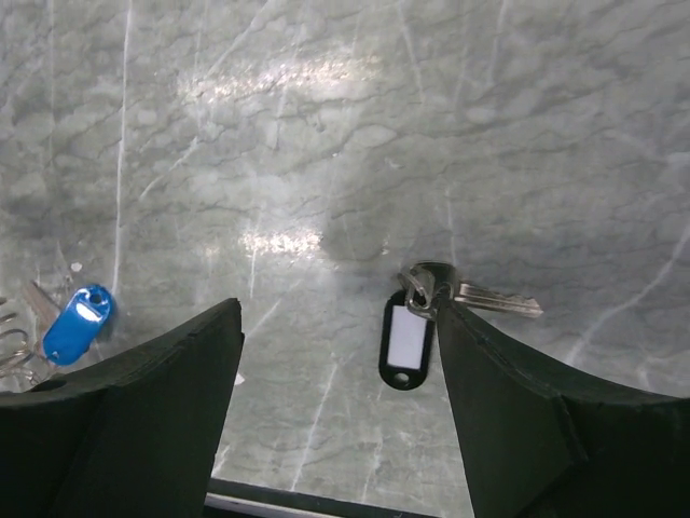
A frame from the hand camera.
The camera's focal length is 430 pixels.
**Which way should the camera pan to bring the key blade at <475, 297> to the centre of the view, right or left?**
Right

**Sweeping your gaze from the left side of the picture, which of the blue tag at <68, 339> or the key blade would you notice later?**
The key blade

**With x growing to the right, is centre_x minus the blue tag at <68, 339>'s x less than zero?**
No

